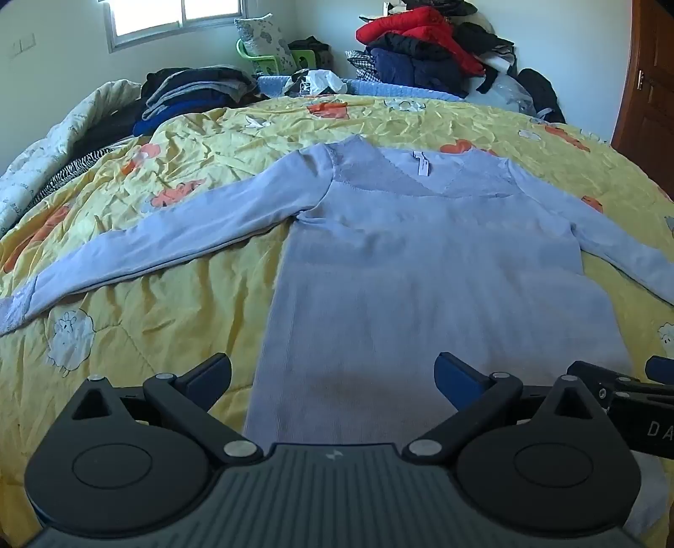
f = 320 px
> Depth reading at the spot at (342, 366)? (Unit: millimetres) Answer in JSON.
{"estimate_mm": 189}
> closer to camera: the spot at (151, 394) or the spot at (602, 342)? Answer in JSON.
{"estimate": "spot at (151, 394)"}
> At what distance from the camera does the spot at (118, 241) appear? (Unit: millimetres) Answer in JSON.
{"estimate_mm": 286}
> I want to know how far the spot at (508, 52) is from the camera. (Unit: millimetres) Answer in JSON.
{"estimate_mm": 1296}
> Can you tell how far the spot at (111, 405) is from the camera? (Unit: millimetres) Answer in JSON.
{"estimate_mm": 62}
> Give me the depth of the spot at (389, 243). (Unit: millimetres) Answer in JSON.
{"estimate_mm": 269}
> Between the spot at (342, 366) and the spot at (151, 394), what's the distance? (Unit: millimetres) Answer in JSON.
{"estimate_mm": 130}
